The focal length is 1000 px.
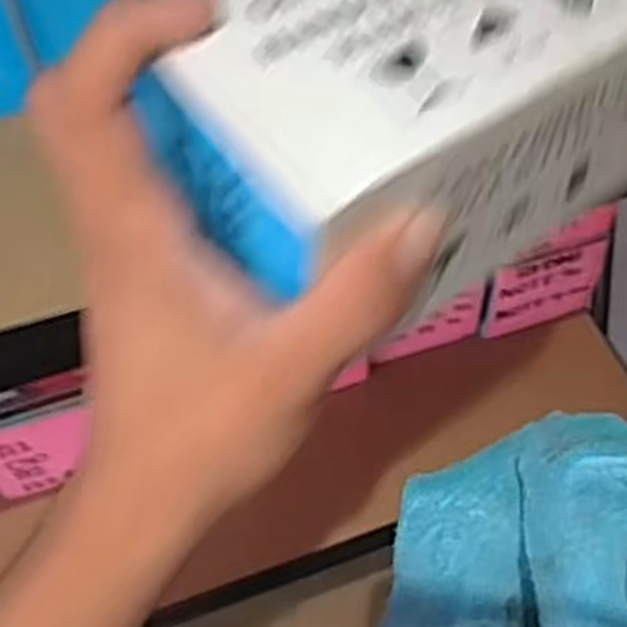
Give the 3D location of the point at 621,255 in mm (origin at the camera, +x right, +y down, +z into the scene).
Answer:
(358, -67, 1146)

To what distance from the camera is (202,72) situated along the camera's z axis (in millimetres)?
273

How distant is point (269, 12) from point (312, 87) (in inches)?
1.15

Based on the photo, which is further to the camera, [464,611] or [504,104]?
[464,611]

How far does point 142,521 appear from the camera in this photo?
29.3 centimetres

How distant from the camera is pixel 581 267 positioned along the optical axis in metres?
0.772

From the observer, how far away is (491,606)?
0.380 meters

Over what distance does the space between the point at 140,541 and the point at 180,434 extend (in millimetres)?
35

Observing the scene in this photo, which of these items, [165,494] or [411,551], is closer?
[165,494]

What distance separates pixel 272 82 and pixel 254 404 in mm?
88

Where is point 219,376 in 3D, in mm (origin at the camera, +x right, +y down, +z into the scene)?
(-26, 17, 279)

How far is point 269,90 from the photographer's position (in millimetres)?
272

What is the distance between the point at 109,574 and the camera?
296 mm

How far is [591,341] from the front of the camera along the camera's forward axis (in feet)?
2.625

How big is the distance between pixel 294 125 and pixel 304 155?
0.011 m

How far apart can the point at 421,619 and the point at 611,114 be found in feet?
0.662

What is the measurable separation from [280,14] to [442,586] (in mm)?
217

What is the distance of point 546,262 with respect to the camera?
754 mm

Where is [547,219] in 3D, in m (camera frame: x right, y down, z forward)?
(0.082, -0.033, 0.345)

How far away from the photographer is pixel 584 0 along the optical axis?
0.965ft
